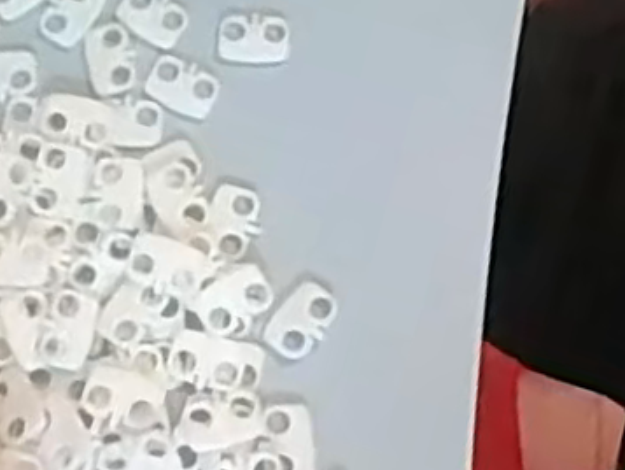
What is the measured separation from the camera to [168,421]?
0.858 ft

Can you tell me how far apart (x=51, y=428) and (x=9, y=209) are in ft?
0.17

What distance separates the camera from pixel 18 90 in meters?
0.28

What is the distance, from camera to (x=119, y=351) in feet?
0.86

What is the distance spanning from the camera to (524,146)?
1.746 ft

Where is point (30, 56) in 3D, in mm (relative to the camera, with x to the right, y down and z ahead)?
(-72, -45, 280)

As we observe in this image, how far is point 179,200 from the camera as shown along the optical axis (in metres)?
0.27

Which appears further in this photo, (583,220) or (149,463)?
(583,220)

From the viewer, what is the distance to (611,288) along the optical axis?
0.53m

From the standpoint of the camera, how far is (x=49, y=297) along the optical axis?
0.868ft

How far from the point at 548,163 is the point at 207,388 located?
12.11 inches

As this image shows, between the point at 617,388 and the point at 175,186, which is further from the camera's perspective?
the point at 617,388

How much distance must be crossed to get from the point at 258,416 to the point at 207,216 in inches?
1.95

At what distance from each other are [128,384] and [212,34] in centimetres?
9.0

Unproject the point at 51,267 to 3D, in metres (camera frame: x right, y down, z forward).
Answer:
(-0.063, 0.008, 0.266)

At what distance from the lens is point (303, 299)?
27.0 cm

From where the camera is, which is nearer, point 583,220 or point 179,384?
point 179,384

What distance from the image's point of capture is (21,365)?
0.859 ft

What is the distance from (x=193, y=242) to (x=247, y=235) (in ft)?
0.05

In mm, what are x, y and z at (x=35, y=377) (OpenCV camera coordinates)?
(-65, 33, 262)

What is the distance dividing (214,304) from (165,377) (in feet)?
0.07
